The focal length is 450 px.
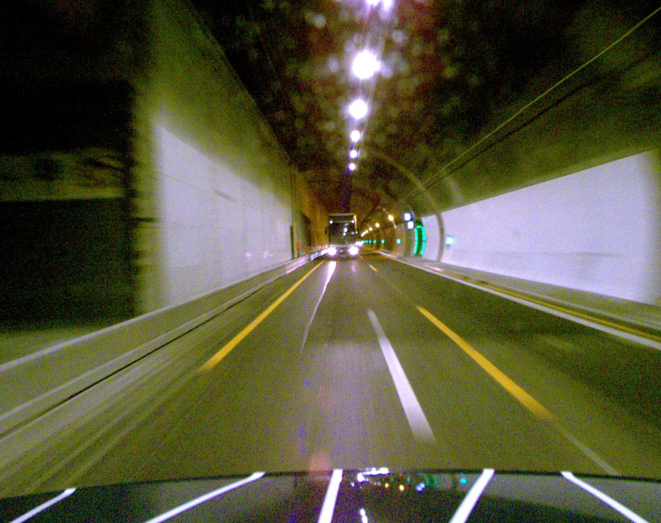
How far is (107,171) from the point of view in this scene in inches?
432

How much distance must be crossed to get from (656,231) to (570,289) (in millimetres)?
3222

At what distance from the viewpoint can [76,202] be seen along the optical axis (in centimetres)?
939

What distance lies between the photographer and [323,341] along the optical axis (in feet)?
24.9

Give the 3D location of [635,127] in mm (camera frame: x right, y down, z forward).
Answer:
(5950, -2609, 8544)

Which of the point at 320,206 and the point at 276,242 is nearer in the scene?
the point at 276,242

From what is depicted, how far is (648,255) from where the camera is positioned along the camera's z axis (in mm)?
8850

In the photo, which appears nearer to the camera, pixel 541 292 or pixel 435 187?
pixel 541 292

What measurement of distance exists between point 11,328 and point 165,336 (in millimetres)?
4791

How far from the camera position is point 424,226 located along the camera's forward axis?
1328 inches

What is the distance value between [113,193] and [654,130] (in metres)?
10.6

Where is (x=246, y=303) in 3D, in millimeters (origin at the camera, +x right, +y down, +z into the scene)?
(-2382, 1167, 12669)

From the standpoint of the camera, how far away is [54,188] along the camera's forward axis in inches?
369

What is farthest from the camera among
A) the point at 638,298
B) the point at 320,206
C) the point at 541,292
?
the point at 320,206

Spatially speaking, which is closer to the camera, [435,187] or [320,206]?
[435,187]

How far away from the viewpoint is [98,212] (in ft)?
36.2

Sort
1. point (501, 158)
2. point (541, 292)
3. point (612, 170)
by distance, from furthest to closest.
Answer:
point (501, 158)
point (541, 292)
point (612, 170)

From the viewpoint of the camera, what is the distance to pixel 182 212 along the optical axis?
34.5ft

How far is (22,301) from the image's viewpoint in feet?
31.1

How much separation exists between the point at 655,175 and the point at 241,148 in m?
13.3

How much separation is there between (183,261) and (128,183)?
2124 mm

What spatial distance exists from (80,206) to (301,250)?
1109 inches

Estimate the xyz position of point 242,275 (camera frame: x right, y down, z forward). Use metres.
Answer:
(-3.21, 0.48, 16.32)
